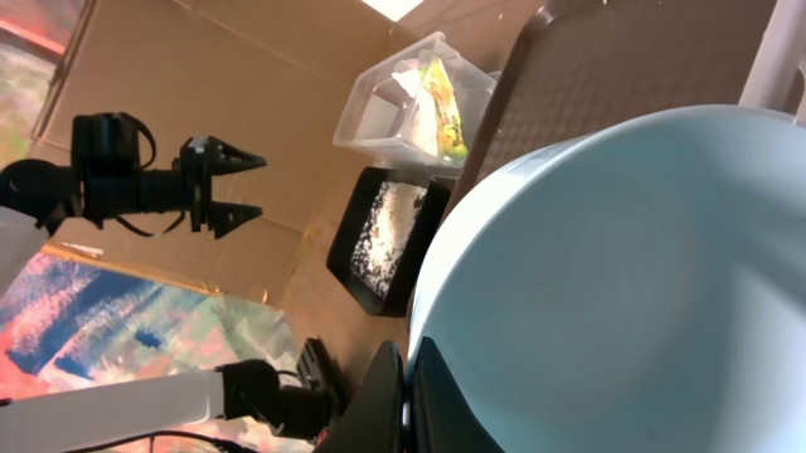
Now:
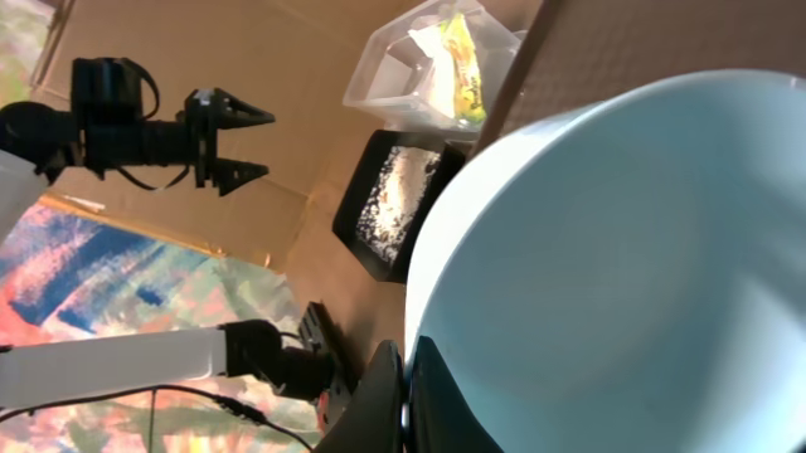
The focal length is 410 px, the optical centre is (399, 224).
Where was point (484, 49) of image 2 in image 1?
[462, 90]
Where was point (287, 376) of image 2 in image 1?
[286, 416]
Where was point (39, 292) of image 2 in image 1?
[37, 340]
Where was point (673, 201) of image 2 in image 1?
[605, 248]
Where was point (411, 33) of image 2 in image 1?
[394, 75]
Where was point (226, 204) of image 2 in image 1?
[221, 246]
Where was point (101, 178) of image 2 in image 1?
[99, 227]
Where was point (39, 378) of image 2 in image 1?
[37, 430]
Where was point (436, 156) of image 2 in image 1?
[423, 191]
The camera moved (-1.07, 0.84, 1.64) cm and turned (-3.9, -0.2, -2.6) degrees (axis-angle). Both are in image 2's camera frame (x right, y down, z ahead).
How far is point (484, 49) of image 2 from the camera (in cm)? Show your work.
In image 1: (462, 90)
Lens distortion: small
With the camera's turn undone = (462, 90) rotated by (3.9, 0.2, 2.6) degrees = (472, 61)
Disparity in x = 472 - 484 = -12 px
Pixels from centre = 472 - 399 = 73 px
Depth = (focal length * move right - pixels from centre * move ahead) / disparity = (410 * (-1.07) - 73 * 1.64) / (-12) = (-438.7 - 119.72) / (-12) = -558.42 / (-12) = 46.5 cm
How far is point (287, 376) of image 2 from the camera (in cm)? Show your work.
In image 1: (286, 416)
Lens distortion: small
With the camera's turn undone = (286, 416) rotated by (3.9, 0.2, 2.6) degrees = (283, 378)
Disparity in x = 283 - 287 = -4 px, too small to triangulate
Depth by eye ~ 49.9 cm
